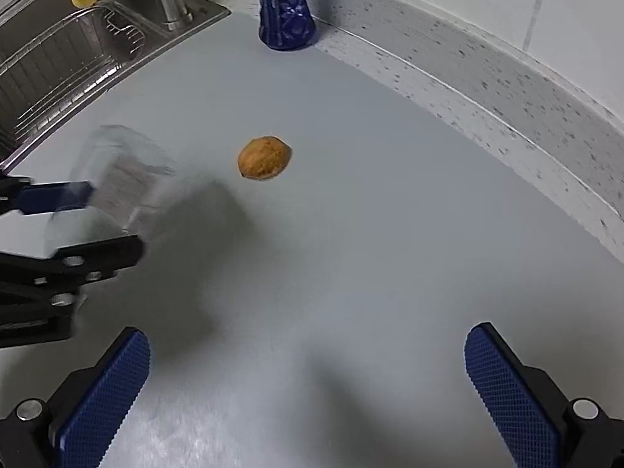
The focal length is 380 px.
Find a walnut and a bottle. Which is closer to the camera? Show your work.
Walnut: at (265, 158), depth ≈ 25.5 cm
Bottle: at (126, 179), depth ≈ 18.2 cm
Depths: 18.2 < 25.5
Answer: bottle
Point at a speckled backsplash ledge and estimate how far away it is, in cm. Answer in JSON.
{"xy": [552, 83], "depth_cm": 20.4}
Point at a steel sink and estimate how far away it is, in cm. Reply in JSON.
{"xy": [58, 71], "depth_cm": 54.5}
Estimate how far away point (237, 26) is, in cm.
37.2
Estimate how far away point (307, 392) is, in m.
0.190
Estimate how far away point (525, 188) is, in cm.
23.5
